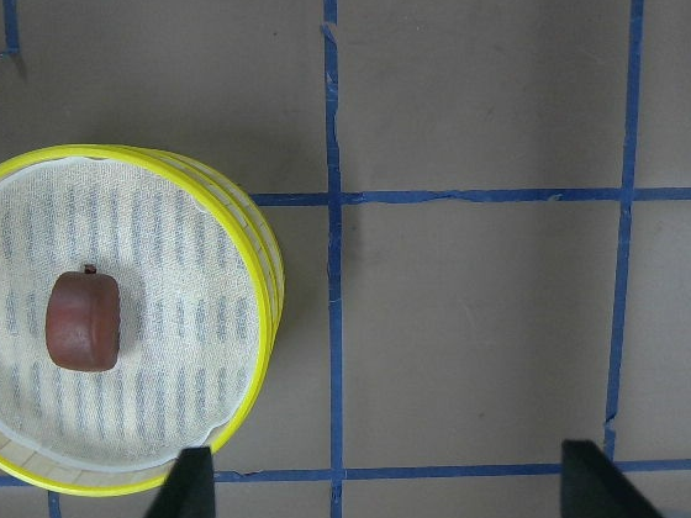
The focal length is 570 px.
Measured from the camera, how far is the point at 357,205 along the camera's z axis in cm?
45.8

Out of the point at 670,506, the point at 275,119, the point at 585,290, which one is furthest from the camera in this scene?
the point at 670,506

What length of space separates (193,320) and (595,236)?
324 millimetres

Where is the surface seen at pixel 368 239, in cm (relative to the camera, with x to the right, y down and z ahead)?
(1.9, -1.6, 46.2)

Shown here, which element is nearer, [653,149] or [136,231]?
[136,231]

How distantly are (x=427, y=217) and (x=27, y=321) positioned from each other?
300mm

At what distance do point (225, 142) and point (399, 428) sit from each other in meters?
0.279

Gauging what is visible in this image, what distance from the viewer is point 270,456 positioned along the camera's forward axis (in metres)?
0.492

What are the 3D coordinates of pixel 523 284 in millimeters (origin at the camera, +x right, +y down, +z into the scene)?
(147, 21, 472)

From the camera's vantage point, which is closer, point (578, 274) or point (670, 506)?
point (578, 274)

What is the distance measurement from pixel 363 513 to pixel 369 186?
0.935 feet

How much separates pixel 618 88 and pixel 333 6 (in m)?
0.233

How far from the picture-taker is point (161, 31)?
43.1 centimetres

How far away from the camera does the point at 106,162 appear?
14.08 inches

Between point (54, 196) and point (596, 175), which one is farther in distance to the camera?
point (596, 175)

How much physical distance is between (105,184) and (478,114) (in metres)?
0.279

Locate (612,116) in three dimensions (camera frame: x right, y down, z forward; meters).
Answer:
(0.212, -0.113, 0.450)

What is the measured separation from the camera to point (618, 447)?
1.639 ft

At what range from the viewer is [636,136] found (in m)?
0.454

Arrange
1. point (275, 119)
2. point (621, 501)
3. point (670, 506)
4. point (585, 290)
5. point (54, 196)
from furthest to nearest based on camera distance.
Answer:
1. point (670, 506)
2. point (585, 290)
3. point (275, 119)
4. point (54, 196)
5. point (621, 501)

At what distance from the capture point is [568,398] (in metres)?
0.491

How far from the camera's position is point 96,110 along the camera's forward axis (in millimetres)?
439

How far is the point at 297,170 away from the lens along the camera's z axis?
0.451 m
